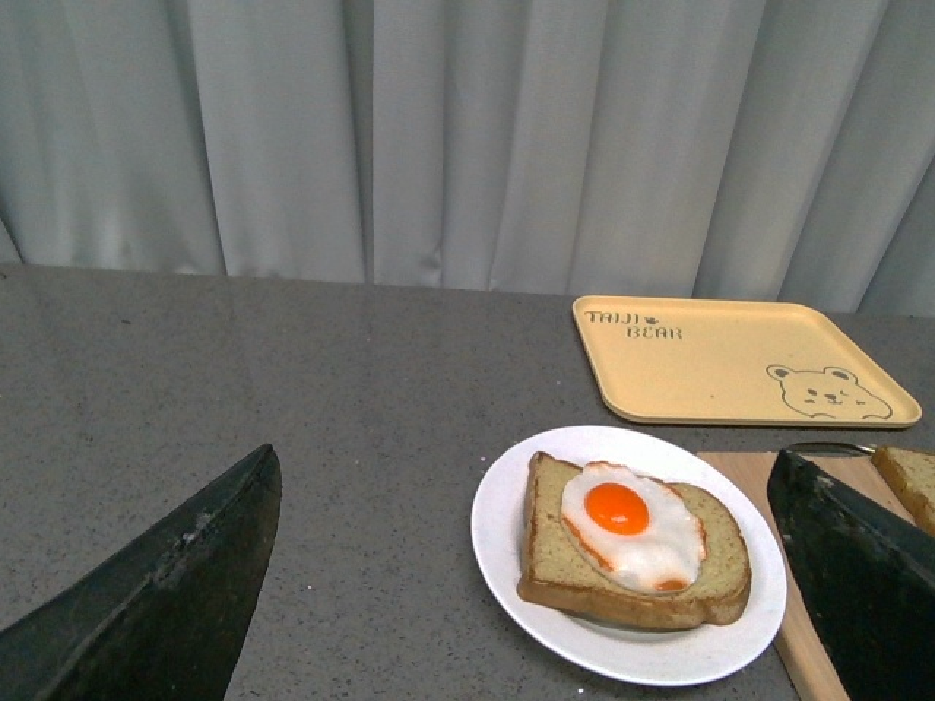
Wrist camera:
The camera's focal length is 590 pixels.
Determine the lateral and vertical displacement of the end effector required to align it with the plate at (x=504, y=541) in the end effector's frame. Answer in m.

Move the gripper 0.016 m right and 0.225 m down.

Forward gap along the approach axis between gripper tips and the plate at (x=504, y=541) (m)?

0.194 m ahead.

